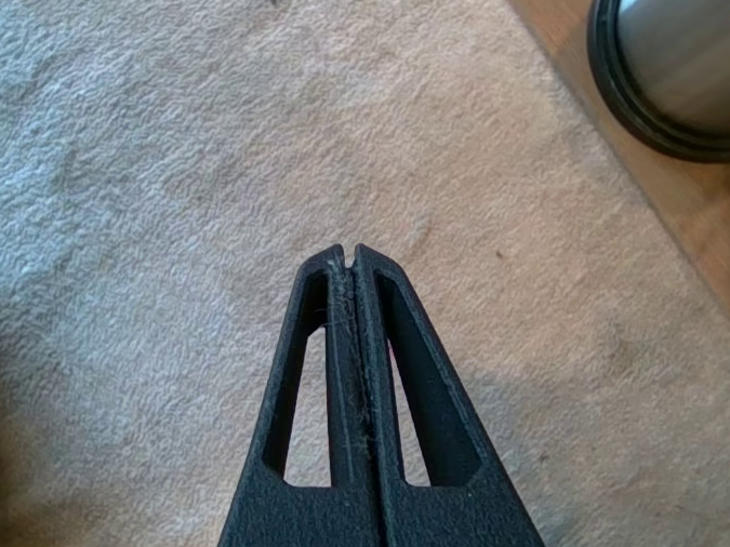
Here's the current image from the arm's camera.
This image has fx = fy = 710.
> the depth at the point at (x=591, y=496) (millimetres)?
652
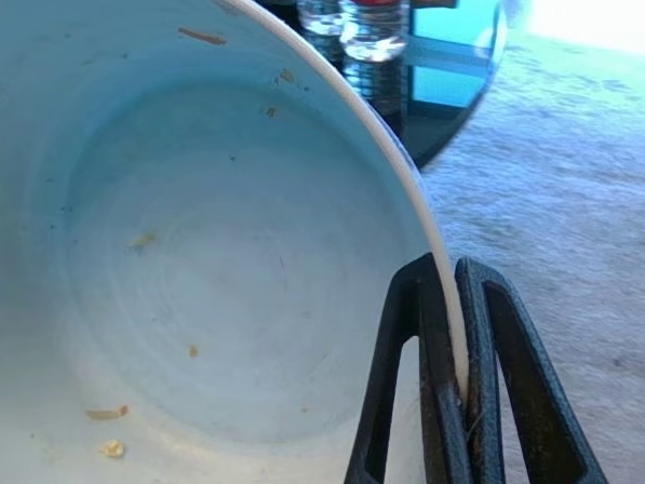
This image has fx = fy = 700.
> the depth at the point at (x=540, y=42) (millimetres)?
1587
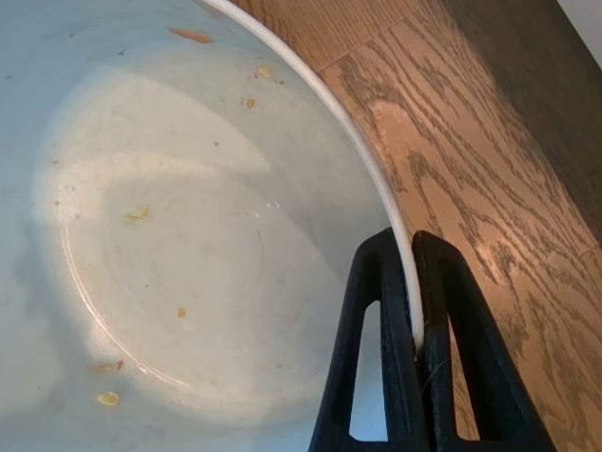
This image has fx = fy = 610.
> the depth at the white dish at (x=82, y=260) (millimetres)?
176
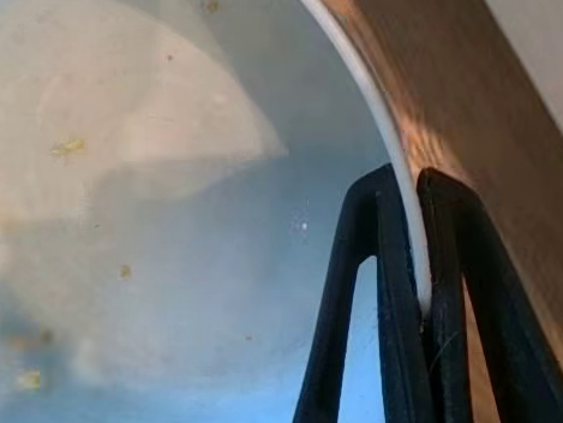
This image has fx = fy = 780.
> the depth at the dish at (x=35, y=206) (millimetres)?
171
